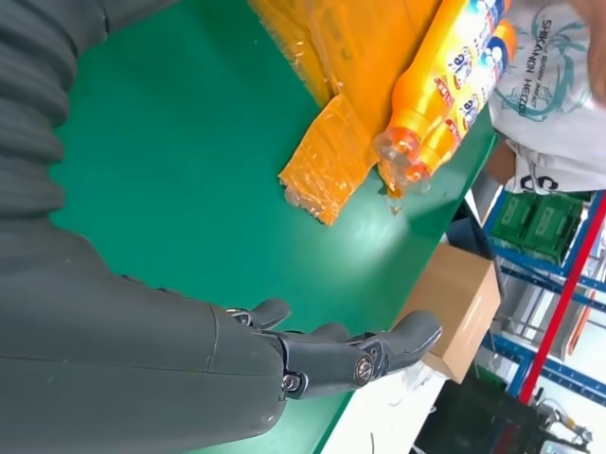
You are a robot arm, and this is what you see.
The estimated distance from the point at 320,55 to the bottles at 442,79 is one hundred sixty-four millimetres.
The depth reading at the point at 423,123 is four hundred ninety-five millimetres.
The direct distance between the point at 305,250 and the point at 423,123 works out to two hundred sixteen millimetres.
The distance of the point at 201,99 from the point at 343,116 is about one hundred seventy-eight millimetres.
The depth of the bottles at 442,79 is four hundred eighty-six millimetres.
